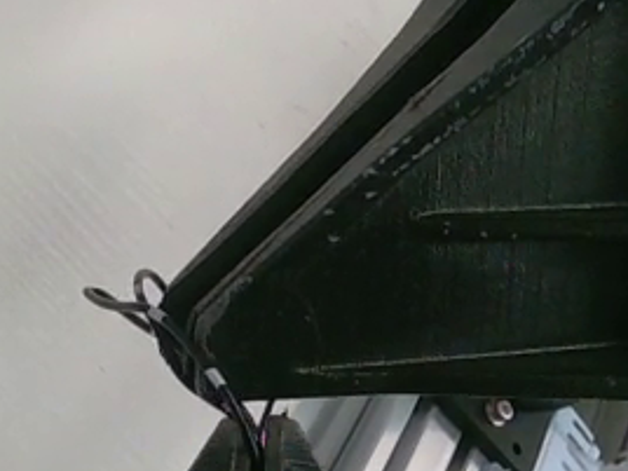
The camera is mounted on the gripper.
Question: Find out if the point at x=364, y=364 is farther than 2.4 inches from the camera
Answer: Yes

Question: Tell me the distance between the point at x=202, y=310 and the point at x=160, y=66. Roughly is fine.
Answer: 11 inches

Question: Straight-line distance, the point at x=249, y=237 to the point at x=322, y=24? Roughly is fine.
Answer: 14 inches

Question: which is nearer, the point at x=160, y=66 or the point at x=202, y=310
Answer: The point at x=202, y=310

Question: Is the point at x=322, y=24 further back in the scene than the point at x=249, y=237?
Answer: Yes

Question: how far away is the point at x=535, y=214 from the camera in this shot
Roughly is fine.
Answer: 5 inches

